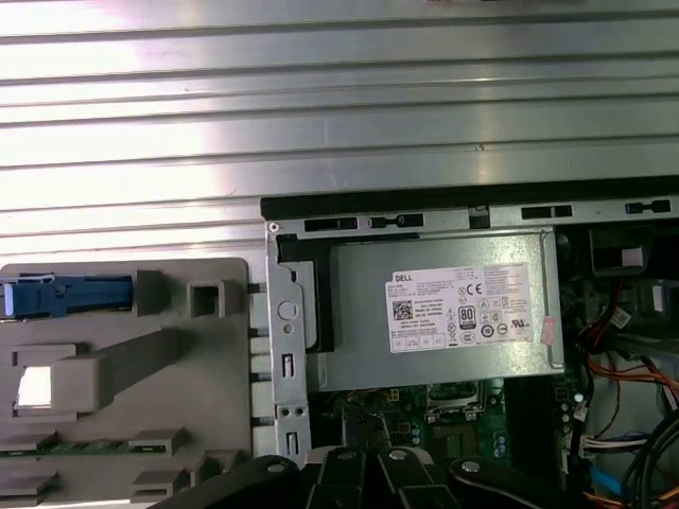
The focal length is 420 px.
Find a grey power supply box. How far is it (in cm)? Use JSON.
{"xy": [446, 310], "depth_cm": 22.1}
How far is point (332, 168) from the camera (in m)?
0.381
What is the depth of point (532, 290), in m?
0.223
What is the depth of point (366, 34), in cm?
38.4
